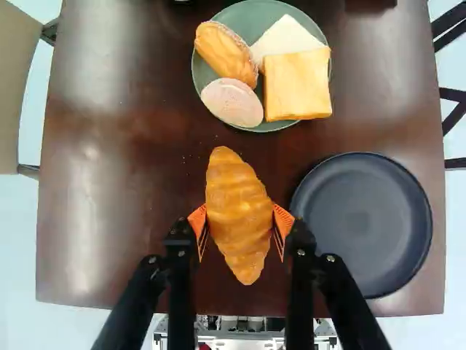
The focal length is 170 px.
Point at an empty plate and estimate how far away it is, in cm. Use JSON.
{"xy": [362, 222], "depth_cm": 31.8}
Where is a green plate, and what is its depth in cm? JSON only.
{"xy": [255, 22], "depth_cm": 33.3}
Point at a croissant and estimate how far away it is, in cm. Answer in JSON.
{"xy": [239, 211], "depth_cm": 15.2}
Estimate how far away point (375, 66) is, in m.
0.33
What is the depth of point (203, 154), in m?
0.33
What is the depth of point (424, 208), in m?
0.30
